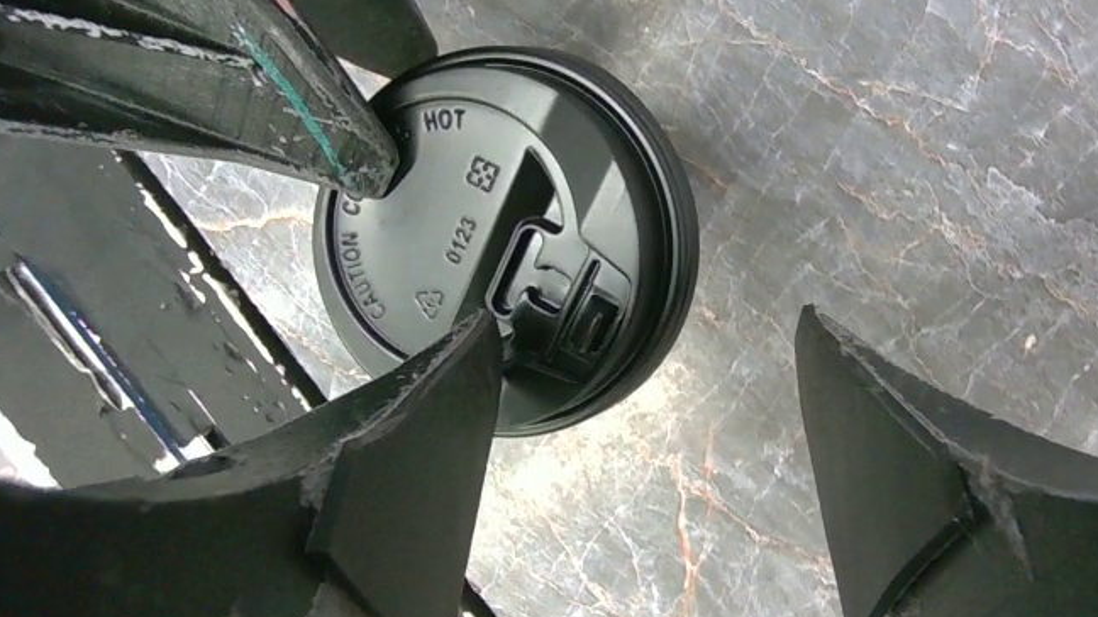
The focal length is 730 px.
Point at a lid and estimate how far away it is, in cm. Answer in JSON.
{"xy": [531, 226], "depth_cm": 15.4}
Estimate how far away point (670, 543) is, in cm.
27.5
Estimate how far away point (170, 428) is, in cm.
29.6
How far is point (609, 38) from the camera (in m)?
0.251
